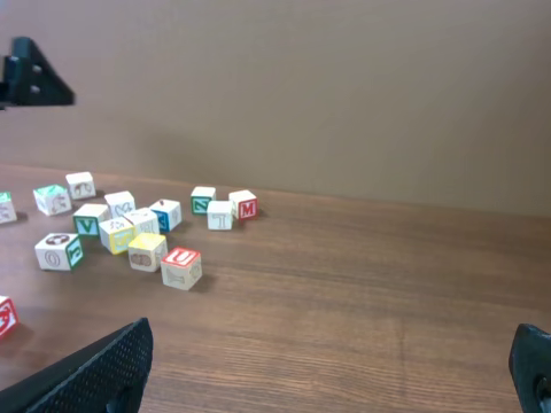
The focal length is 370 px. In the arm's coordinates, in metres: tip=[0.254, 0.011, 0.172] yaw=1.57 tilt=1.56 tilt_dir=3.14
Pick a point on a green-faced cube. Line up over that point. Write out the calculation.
Green-faced cube: pixel (57, 250)
Going straight down, the gripper lands: below the image
Error right in the image ≈ -0.272 m
Error up in the image ≈ 0.256 m
Image right, in the arm's axes = (cos(yaw), sin(yaw)) = (cos(1.57), sin(1.57)) = (0.001, 1.000)
Image up, in the arm's axes = (-sin(yaw), cos(yaw)) = (-1.000, 0.001)
Move = error right × image right + error up × image up = -0.272 × (0.001, 1.000) + 0.256 × (-1.000, 0.001) = (-0.256, -0.272) m
Target = tip + move = (0.254, 0.011) + (-0.256, -0.272) = (-0.002, -0.261) m
Distance to move = √((-0.256)² + (-0.272)²) = 0.374 m
Lined up before moving (within 0.02 m)? 0.374 ≥ 0.02, so no
